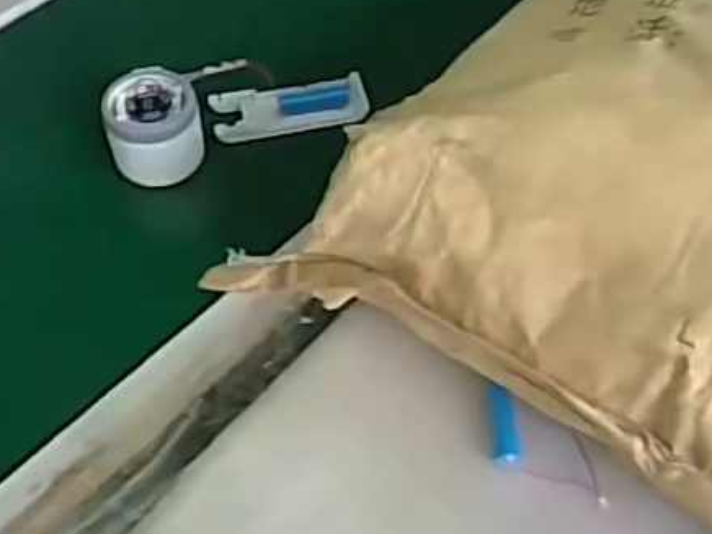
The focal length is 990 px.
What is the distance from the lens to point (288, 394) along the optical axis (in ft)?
1.756

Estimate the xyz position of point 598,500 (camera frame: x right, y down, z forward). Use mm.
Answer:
(125, 121, 506)

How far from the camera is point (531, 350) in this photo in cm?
42.9

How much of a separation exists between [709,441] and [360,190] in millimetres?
186

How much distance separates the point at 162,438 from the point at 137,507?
40 millimetres

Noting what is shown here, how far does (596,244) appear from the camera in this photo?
40.1 cm

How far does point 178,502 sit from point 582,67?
0.954 feet

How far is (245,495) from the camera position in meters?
0.514

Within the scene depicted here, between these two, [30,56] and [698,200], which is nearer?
[698,200]

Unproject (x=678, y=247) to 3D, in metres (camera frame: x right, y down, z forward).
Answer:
(0.127, -0.008, 0.385)

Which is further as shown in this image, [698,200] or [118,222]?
[118,222]

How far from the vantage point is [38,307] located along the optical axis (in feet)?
2.717

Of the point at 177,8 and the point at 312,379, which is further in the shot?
the point at 177,8

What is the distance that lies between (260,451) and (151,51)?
0.433 metres

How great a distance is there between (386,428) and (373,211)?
13.7 centimetres

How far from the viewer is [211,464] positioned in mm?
517

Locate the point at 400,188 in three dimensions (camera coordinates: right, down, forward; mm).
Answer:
(20, -35, 442)

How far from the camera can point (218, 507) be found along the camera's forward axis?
507 millimetres

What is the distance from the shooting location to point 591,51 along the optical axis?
17.42 inches

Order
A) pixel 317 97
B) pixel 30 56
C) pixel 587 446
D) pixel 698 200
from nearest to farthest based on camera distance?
pixel 698 200
pixel 587 446
pixel 317 97
pixel 30 56

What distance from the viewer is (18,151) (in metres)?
0.812

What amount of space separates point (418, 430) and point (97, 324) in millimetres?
396

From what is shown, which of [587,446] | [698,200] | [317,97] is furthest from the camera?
[317,97]
